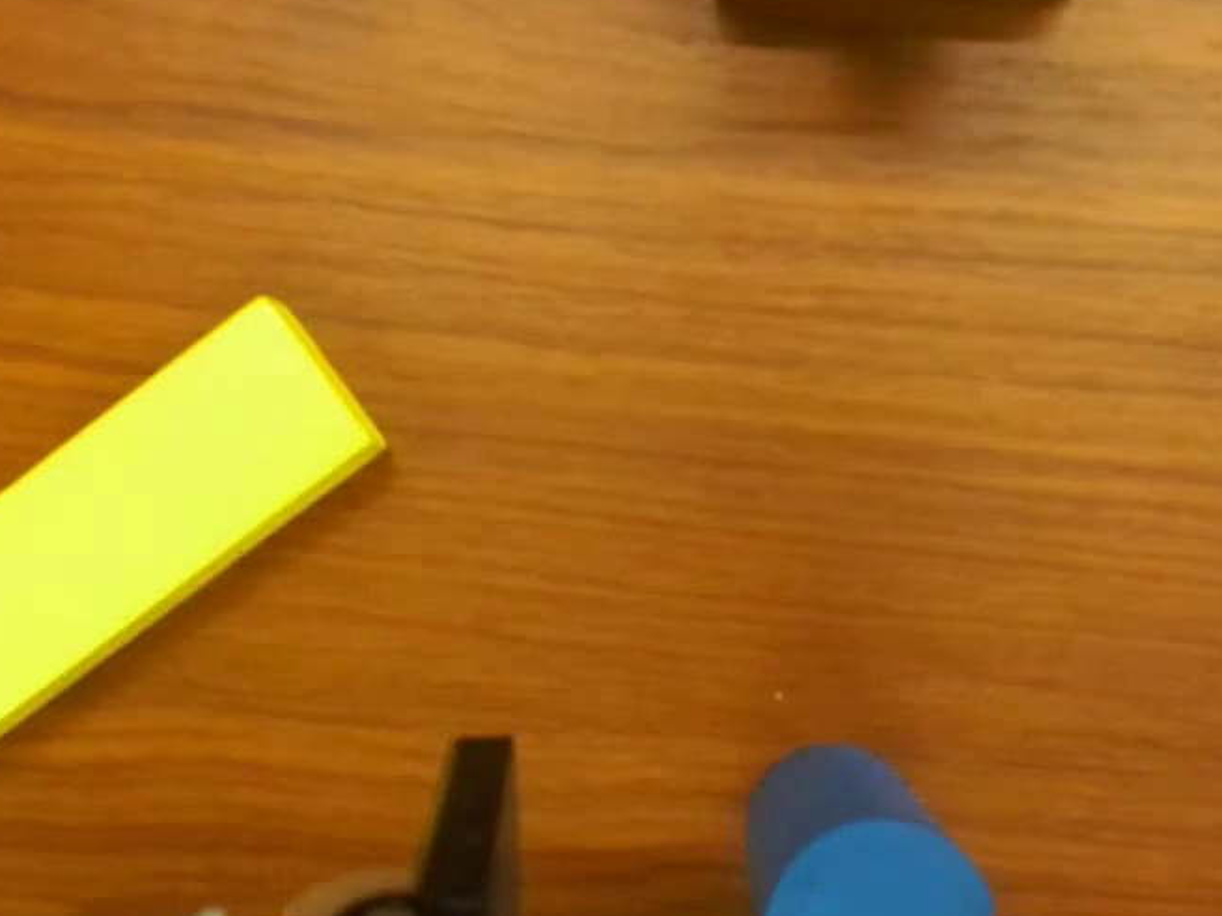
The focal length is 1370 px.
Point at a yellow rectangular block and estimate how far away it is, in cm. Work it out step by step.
Pixel: (241, 435)
Opposite edges: (50, 455), (165, 611)
Size in the image = √((165 − 50)² + (611 − 455)²) = 194 px
Physical size ≈ 3.2 cm
Depth = focal length × physical size ÷ size in the image = 1370 × 3.2 ÷ 194 = 22.6 cm
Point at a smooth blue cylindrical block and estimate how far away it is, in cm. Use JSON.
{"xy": [872, 896], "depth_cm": 19.3}
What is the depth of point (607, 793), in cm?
24.4
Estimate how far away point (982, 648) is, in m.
0.24
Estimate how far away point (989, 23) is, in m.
0.23
